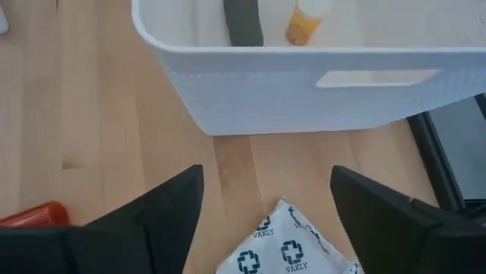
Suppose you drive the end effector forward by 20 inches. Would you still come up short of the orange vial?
no
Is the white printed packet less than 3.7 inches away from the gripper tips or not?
no
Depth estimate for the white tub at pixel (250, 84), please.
approx. 6 inches
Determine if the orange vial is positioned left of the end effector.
no
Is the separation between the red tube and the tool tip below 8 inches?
no
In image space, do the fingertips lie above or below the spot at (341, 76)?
below
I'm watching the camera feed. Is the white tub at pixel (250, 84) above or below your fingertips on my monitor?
above
